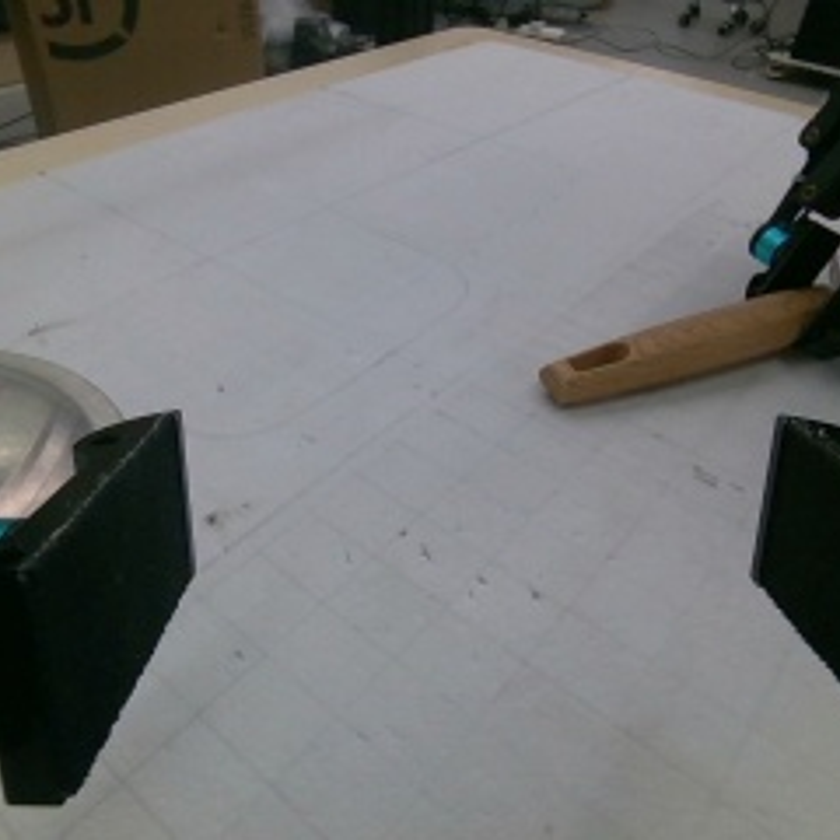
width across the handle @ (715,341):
2.1 centimeters
